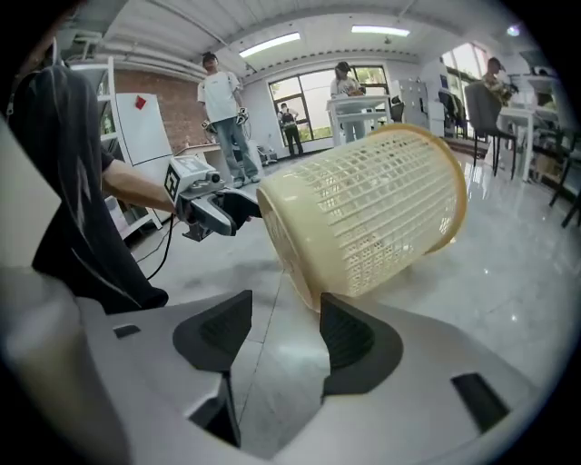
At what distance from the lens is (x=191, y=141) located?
2.02 m

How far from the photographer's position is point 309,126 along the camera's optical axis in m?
3.63

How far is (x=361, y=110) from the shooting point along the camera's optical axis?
149.5 cm

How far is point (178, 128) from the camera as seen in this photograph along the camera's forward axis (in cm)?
170.7

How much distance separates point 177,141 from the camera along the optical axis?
1.74m

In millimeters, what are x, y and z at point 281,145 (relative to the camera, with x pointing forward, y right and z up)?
(3938, -192, 2597)

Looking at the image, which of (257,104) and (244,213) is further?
(257,104)

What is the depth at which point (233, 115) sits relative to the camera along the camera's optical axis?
1253 mm

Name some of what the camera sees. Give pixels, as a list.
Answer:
- basket (364, 213)

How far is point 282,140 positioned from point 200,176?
448.8 cm

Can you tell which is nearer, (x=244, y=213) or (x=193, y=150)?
(x=244, y=213)

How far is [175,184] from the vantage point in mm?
200

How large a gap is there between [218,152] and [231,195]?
2.57 meters

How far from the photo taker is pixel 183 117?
177.1 cm

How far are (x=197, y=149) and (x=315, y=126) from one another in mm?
3514

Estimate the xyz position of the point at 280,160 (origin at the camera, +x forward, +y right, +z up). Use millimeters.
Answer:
(4126, -254, 2177)

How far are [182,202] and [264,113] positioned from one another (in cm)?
479.3

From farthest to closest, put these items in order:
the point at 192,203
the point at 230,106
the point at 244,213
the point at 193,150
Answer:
the point at 193,150, the point at 230,106, the point at 244,213, the point at 192,203
